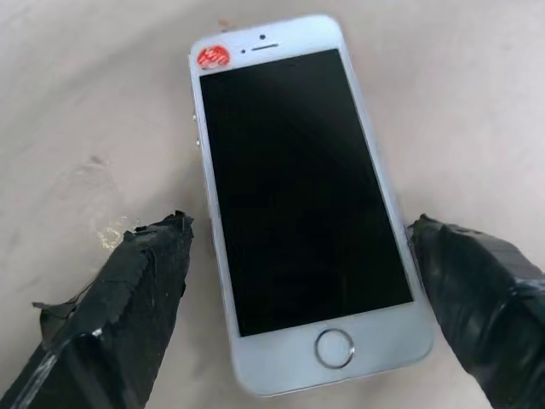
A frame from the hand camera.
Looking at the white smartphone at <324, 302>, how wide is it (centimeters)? 5.5 cm
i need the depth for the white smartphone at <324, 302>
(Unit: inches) 3.6 in
